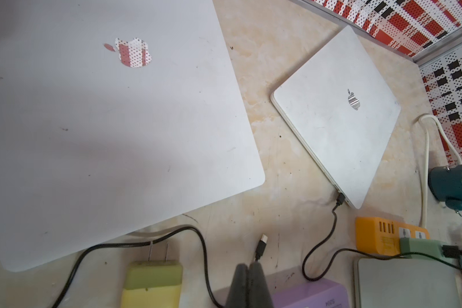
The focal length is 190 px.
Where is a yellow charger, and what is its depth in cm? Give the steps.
Location: (151, 294)
Endpoints: (121, 295), (179, 303)
Apparent span = √((179 − 121)² + (303 − 295)²) = 59 px
True span ≈ 4.2 cm
Depth = focal length × true span / apparent span = 190 × 4.2 / 59 = 13.5 cm
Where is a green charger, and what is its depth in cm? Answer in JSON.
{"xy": [418, 247], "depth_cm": 27.4}
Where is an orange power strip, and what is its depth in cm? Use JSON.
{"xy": [376, 235], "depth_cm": 27.6}
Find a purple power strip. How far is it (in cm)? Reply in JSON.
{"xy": [311, 306], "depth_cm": 19.9}
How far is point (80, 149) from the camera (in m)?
0.151
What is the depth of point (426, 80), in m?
0.635
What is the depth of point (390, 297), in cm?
28.5
